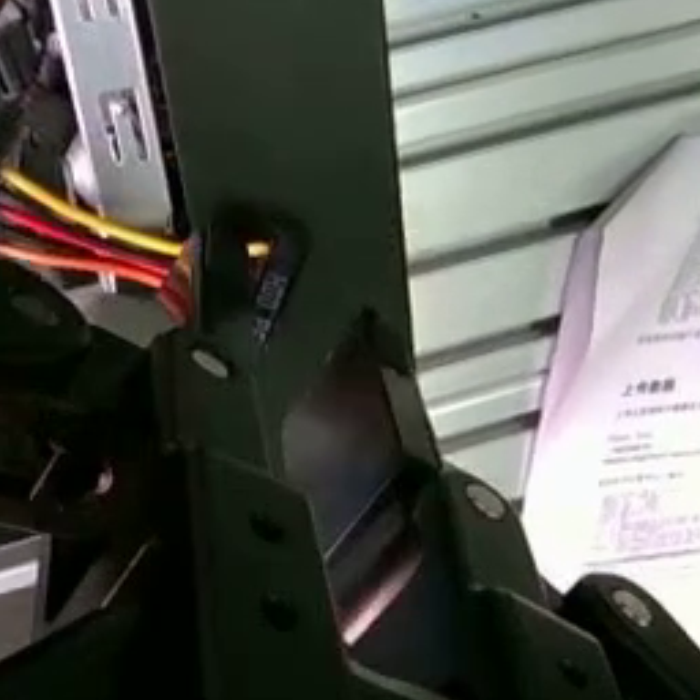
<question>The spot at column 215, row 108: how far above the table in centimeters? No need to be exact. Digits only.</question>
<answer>18</answer>
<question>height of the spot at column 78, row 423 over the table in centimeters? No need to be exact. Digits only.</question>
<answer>24</answer>
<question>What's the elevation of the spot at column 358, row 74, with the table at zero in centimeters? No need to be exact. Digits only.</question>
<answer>18</answer>
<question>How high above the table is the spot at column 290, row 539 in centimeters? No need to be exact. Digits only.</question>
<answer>26</answer>
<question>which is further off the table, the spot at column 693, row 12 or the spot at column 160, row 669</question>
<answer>spot at column 160, row 669</answer>
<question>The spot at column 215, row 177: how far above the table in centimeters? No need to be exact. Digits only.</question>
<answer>17</answer>
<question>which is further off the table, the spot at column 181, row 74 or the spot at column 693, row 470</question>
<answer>spot at column 181, row 74</answer>
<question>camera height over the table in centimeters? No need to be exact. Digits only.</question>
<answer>33</answer>
